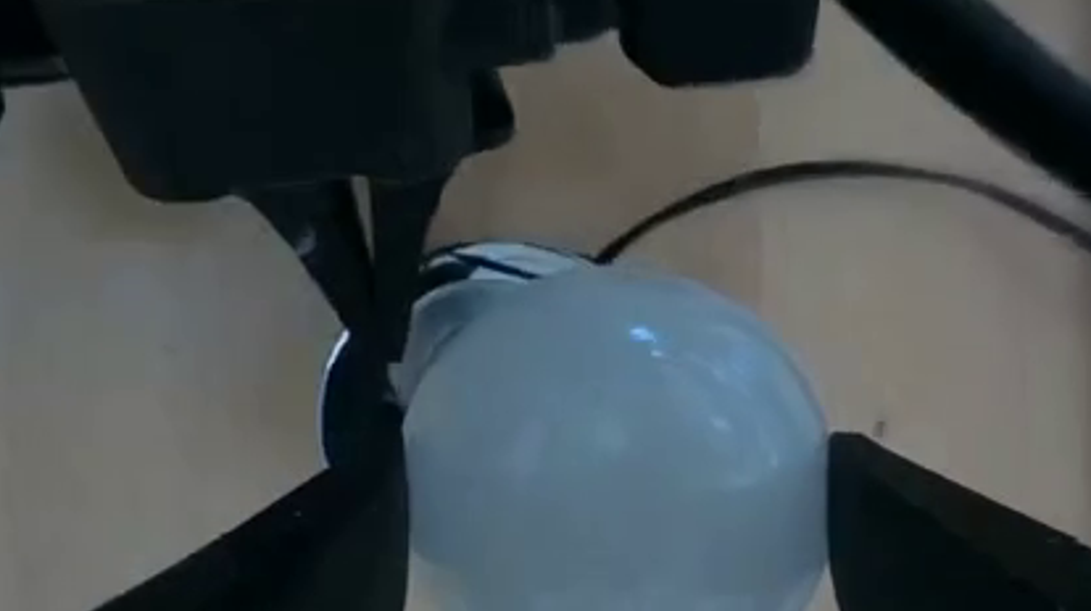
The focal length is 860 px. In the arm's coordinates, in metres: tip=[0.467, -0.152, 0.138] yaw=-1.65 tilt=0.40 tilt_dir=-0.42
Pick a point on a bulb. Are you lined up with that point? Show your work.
Bulb: pixel (620, 438)
Spot straight below the gripper: (614, 460)
Offset right in the picture ~ 0.001 m
Offset up in the picture ~ 0.003 m
Picture right, in the arm's axes = (cos(yaw), sin(yaw)) = (cos(-1.65), sin(-1.65)) = (-0.079, -0.997)
Picture up, in the arm's axes = (-sin(yaw), cos(yaw)) = (0.997, -0.079)
Move = offset right * picture right + offset up * picture up = 0.001 * (-0.079, -0.997) + 0.003 * (0.997, -0.079) = (0.003, -0.001) m
Target = tip + move = (0.467, -0.152) + (0.003, -0.001) = (0.470, -0.153) m
Length of the move = sqrt(0.003**2 + (-0.001)**2) = 0.003 m
Lined up (within 0.02 m)? 0.003 < 0.02, so yes
